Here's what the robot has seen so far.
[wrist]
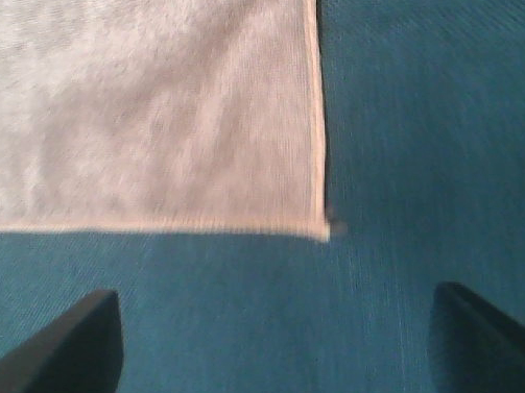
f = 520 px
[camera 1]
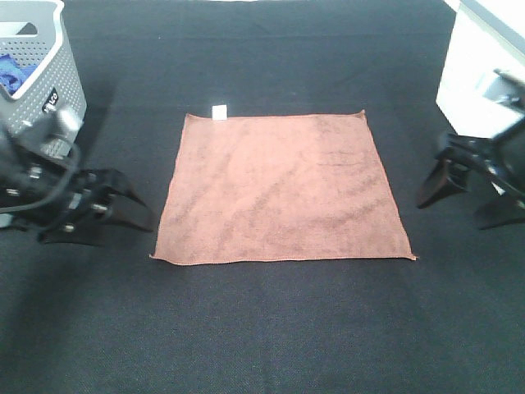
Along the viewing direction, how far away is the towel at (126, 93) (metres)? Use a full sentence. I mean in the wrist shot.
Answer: The image puts the towel at (126, 93) at a depth of 0.242 meters.
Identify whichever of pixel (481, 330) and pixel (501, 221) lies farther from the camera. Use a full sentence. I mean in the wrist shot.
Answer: Measured from the camera, the farther of pixel (481, 330) and pixel (501, 221) is pixel (501, 221).
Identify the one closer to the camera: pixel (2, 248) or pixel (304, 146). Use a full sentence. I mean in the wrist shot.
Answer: Of pixel (2, 248) and pixel (304, 146), the one in front from the camera's view is pixel (304, 146).
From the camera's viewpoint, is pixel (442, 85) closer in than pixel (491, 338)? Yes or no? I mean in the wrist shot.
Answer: no
